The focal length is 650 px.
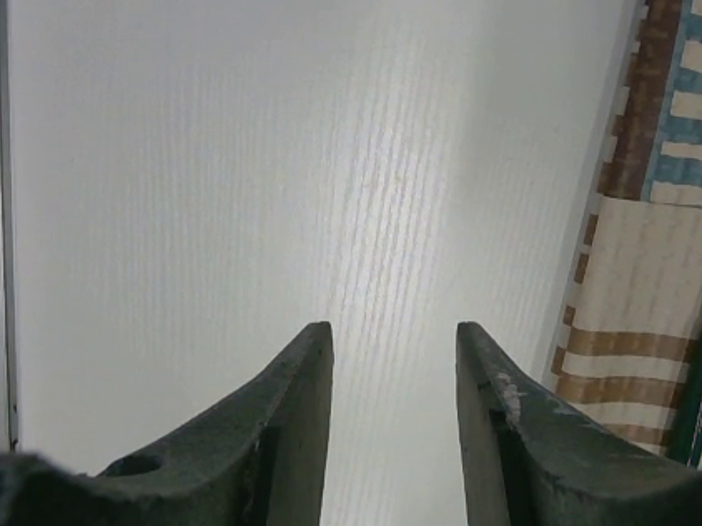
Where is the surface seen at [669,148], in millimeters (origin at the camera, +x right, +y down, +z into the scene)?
(136, -49, 266)

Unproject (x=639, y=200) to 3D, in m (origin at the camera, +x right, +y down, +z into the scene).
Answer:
(0.126, -0.027, 0.273)

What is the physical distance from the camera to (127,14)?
1.012ft

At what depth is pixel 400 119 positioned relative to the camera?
29.5 centimetres

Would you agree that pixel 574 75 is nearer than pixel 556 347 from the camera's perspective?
Yes

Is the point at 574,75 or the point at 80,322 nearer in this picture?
the point at 574,75

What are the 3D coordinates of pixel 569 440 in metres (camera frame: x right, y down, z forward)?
(0.028, 0.022, 0.080)

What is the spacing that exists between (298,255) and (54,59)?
15.2 centimetres

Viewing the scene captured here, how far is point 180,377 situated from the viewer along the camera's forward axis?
1.182 feet

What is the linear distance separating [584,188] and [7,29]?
0.290 meters

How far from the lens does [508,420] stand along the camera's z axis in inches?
3.43

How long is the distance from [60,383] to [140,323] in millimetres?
66

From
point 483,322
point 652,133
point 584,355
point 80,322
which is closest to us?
point 652,133

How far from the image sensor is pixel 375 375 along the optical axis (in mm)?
334

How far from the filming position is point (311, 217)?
1.042ft

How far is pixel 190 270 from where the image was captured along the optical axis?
34.0 centimetres

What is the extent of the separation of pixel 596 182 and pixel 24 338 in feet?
1.037

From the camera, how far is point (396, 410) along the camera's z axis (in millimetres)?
338

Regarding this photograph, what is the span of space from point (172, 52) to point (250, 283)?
0.117 metres

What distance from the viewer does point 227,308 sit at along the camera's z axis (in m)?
0.342

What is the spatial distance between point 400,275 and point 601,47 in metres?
0.137

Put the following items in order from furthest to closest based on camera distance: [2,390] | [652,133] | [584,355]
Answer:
1. [2,390]
2. [584,355]
3. [652,133]

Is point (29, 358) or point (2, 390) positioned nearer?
point (29, 358)
